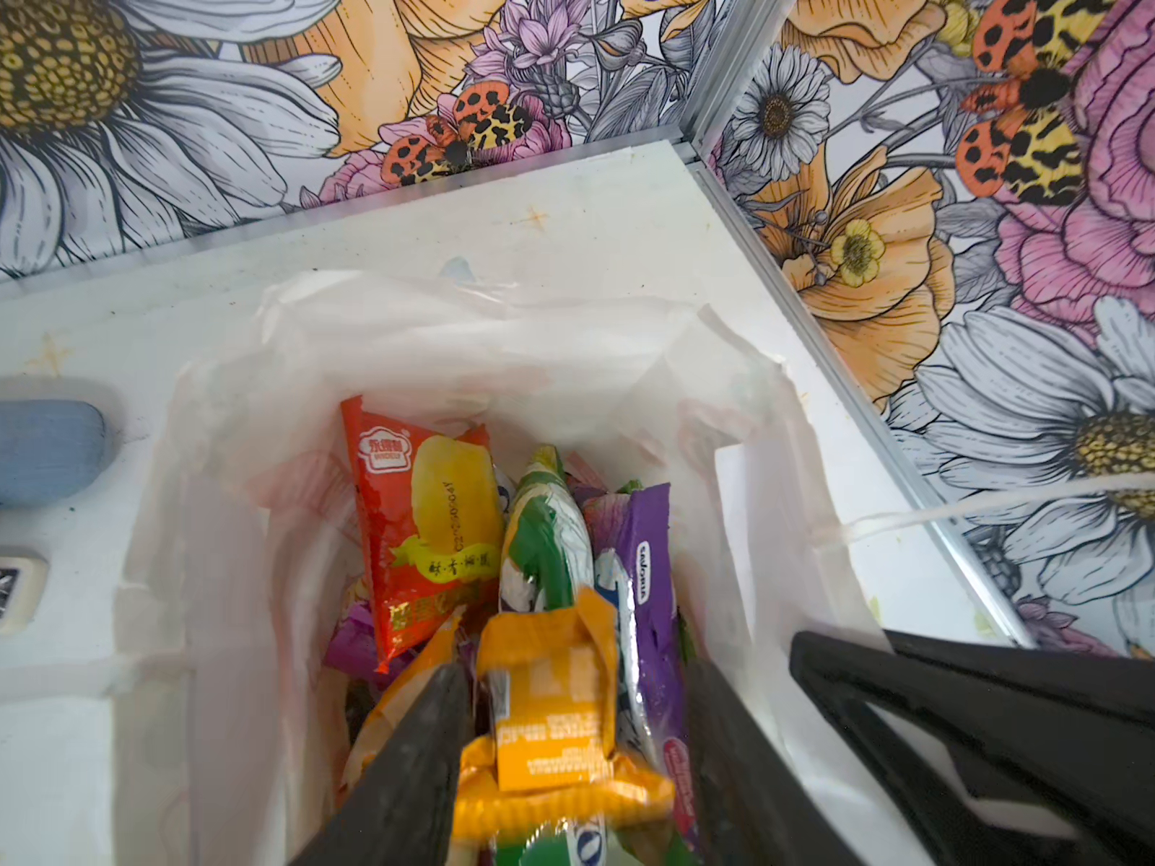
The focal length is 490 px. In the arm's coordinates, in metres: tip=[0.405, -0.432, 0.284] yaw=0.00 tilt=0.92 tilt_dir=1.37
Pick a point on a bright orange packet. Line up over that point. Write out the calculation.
Bright orange packet: at (546, 719)
Where the gripper would land: (534, 686)
Offset right in the picture ≈ 0.004 m
Offset up in the picture ≈ -0.007 m
Picture right, in the arm's axes = (cos(yaw), sin(yaw)) = (cos(0.00), sin(0.00)) = (1.000, 0.000)
Picture up, in the arm's axes = (-sin(yaw), cos(yaw)) = (0.000, 1.000)
Move = offset right × picture right + offset up × picture up = 0.004 × (1.000, 0.000) + (-0.007) × (0.000, 1.000) = (0.004, -0.007) m
Goal = tip + move = (0.405, -0.432) + (0.004, -0.007) = (0.409, -0.439) m
Distance to move = √(0.004² + (-0.007)²) = 0.008 m
Lined up before the move (within 0.02 m)? 0.008 < 0.02, so yes
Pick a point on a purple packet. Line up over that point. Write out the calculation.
Purple packet: at (644, 571)
Where the gripper would land: (534, 686)
Offset right in the picture ≈ 0.051 m
Offset up in the picture ≈ 0.036 m
Picture right, in the arm's axes = (cos(yaw), sin(yaw)) = (cos(0.00), sin(0.00)) = (1.000, 0.000)
Picture up, in the arm's axes = (-sin(yaw), cos(yaw)) = (0.000, 1.000)
Move = offset right × picture right + offset up × picture up = 0.051 × (1.000, 0.000) + 0.036 × (0.000, 1.000) = (0.051, 0.036) m
Goal = tip + move = (0.405, -0.432) + (0.051, 0.036) = (0.456, -0.396) m
Distance to move = √(0.051² + 0.036²) = 0.062 m
Lined up before the move (within 0.02 m)? 0.062 ≥ 0.02, so no
